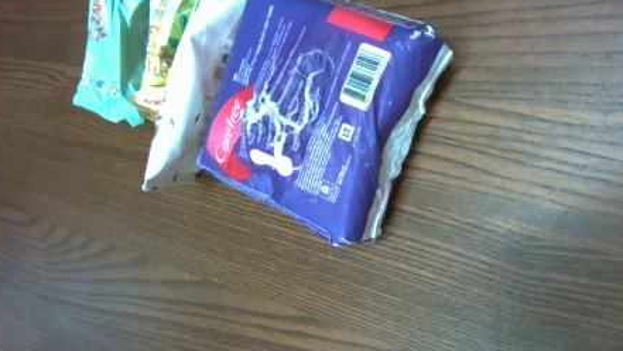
Query: width of the purple pack?
[a] 10.1 inches [b] 7.0 inches [c] 14.5 inches [d] 4.9 inches
Result: d
Query: Quick check: how far is the white barcode @ (372,58) from the purple pack @ (338,64)?
Result: 0.8 inches.
Query: Camera-to-white barcode @ (372,58) range?
[a] 19.4 inches [b] 4.6 inches [c] 39.7 inches [d] 9.5 inches
Result: d
